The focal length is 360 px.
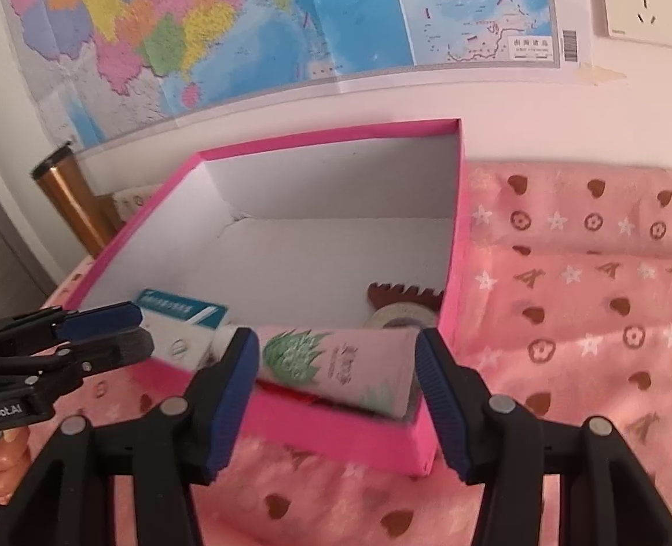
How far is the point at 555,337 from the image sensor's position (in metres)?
0.218

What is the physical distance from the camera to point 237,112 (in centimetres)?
37.5

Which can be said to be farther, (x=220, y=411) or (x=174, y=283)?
(x=174, y=283)

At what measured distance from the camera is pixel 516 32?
0.215m

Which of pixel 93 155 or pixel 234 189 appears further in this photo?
pixel 93 155

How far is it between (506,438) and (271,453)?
200 millimetres

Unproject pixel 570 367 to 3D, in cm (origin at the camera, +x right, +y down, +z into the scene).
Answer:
(16.0, 6.8, 20.1)

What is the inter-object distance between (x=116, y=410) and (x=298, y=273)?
230 millimetres

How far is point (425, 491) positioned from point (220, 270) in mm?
299

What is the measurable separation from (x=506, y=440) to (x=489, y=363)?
17.6 centimetres

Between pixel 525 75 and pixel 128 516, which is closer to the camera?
pixel 128 516

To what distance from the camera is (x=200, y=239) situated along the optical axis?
0.394 metres

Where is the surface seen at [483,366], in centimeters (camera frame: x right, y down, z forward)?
(10.0, 6.5, 22.4)

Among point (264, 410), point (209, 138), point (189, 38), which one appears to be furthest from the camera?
point (209, 138)

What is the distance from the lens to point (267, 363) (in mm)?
224

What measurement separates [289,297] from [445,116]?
22.2 cm

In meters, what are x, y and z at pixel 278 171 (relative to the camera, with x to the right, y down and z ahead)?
(-0.060, -0.105, 0.357)

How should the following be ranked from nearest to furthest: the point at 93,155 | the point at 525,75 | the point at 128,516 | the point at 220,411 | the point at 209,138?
the point at 220,411 → the point at 128,516 → the point at 525,75 → the point at 209,138 → the point at 93,155

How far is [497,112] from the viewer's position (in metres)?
0.274

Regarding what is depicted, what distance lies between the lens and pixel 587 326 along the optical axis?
0.214m

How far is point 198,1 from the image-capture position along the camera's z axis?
0.277 m

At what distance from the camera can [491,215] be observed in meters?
0.314

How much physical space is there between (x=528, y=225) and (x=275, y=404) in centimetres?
28.1
